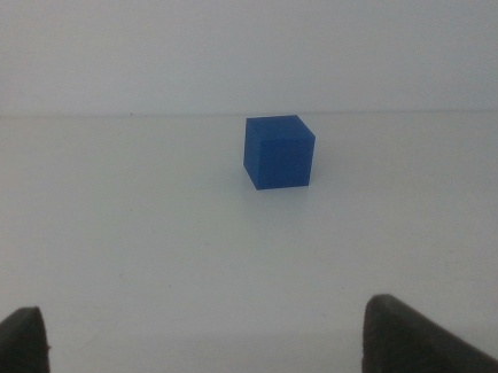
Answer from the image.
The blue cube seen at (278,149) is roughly 64 mm across.
